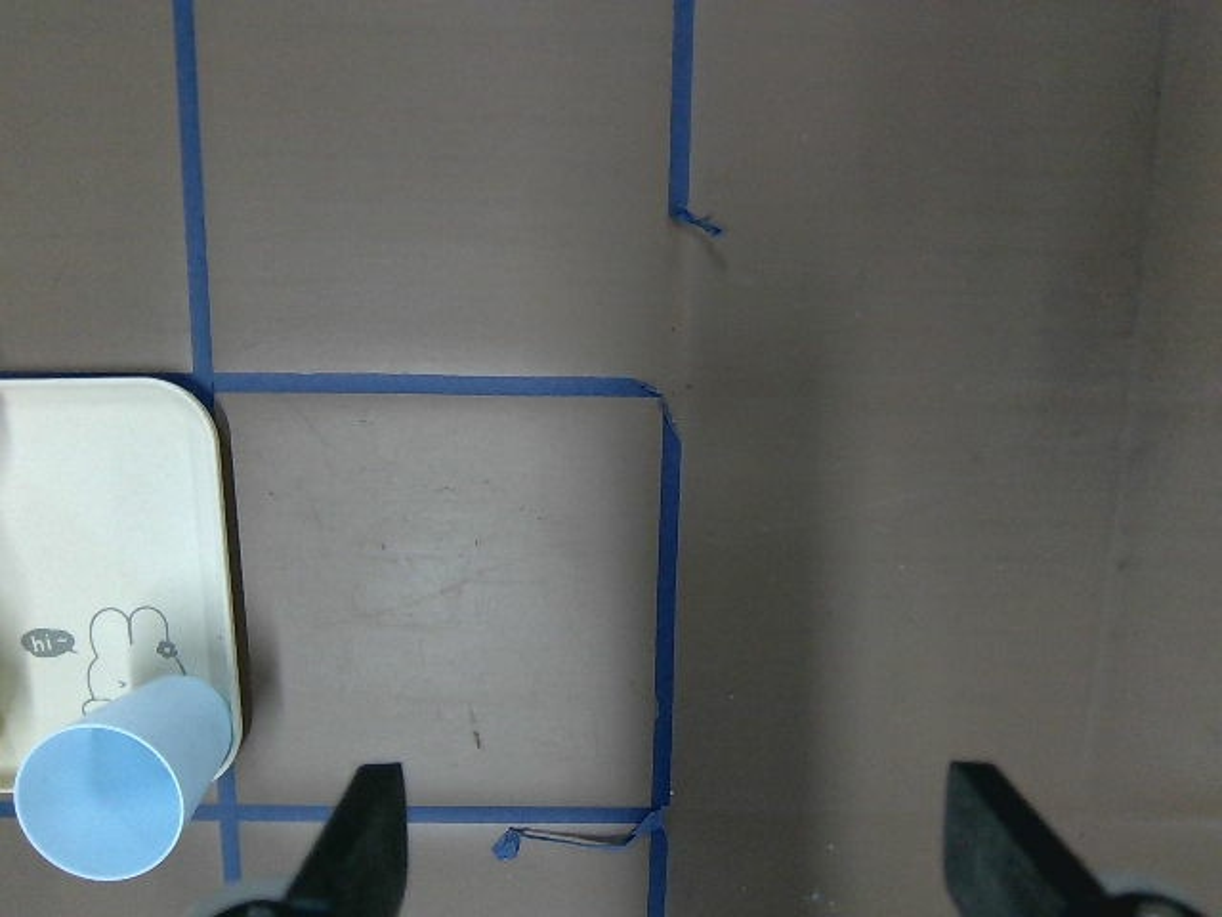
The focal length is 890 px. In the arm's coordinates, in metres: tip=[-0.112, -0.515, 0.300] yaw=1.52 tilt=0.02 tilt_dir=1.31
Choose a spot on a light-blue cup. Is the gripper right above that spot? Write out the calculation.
Light-blue cup: at (107, 791)
Where the gripper would land: (631, 503)
Gap right in the image ~ -0.268 m
Gap up in the image ~ -0.137 m
Image right, in the arm's axes = (cos(yaw), sin(yaw)) = (cos(1.52), sin(1.52)) = (0.051, 0.999)
Image up, in the arm's axes = (-sin(yaw), cos(yaw)) = (-0.999, 0.051)
Move = gap right * image right + gap up * image up = -0.268 * (0.051, 0.999) + (-0.137) * (-0.999, 0.051) = (0.123, -0.275) m
Goal = tip + move = (-0.112, -0.515) + (0.123, -0.275) = (0.011, -0.790) m
Length of the move = sqrt(0.123**2 + (-0.275)**2) = 0.301 m
Lined up (within 0.02 m)? 0.301 >= 0.02, so no
